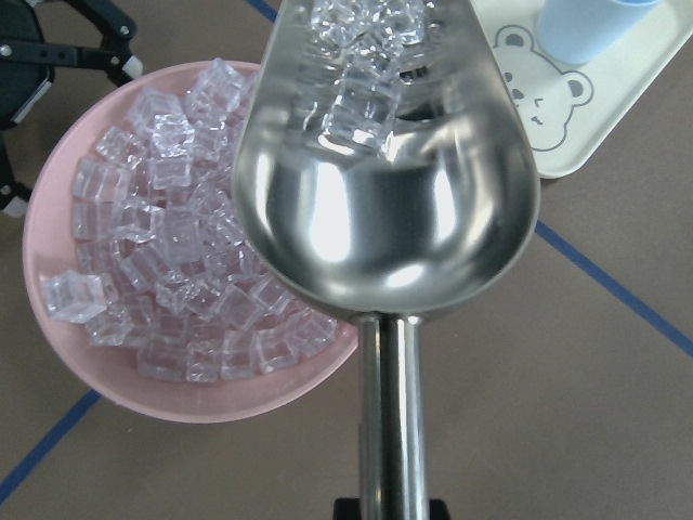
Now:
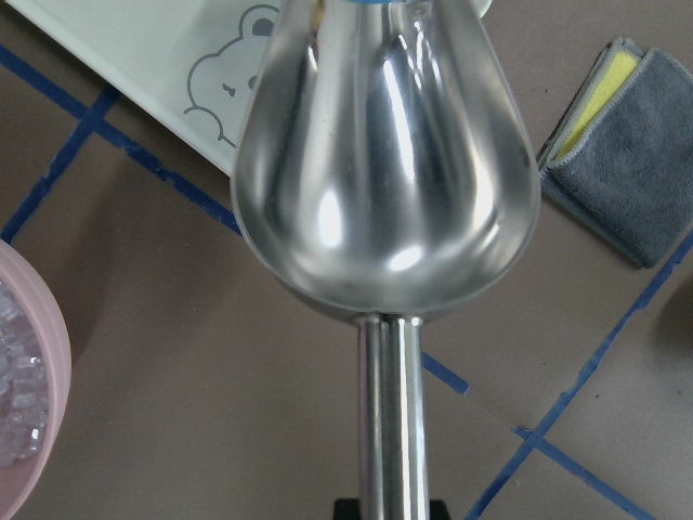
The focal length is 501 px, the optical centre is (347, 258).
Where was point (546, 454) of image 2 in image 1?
out of view
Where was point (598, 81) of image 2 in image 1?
out of view
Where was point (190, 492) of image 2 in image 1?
[434, 449]
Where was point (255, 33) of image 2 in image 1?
[506, 41]
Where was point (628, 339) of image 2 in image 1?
out of view
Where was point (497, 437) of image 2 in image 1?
out of view
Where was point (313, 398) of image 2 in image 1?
[560, 357]
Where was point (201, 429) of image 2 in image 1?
[450, 378]
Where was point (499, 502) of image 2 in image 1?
out of view
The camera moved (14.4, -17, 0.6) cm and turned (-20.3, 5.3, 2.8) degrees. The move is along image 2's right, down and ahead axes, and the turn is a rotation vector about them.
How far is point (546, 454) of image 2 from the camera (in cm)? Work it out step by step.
Same point in image 1: out of view, so can't triangulate
Estimated depth ≈ 40.1 cm
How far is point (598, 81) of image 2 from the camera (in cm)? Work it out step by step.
Same point in image 1: out of view, so can't triangulate
Estimated depth ≈ 35.9 cm
